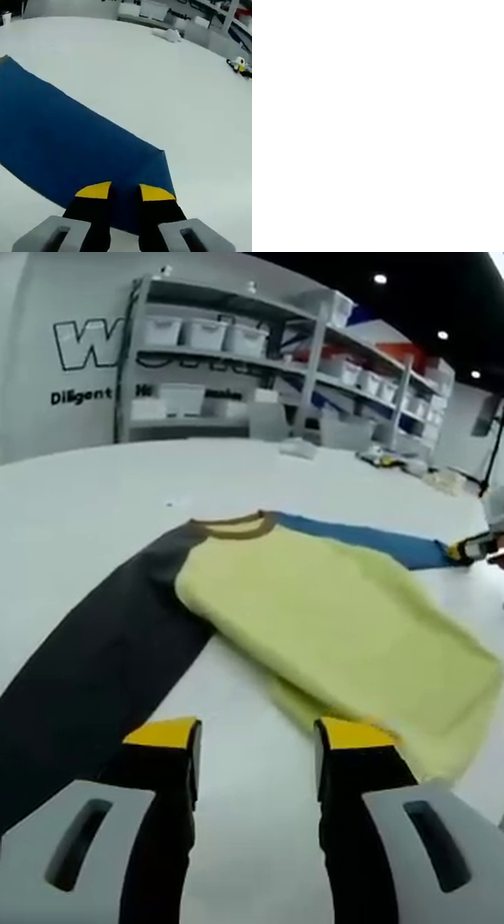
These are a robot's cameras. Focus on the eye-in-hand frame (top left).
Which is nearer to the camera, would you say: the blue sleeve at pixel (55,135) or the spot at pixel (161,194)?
The spot at pixel (161,194)

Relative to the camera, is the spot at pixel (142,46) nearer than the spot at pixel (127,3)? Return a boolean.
True

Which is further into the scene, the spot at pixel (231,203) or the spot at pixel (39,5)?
The spot at pixel (39,5)

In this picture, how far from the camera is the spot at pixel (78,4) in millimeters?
~1691 millimetres

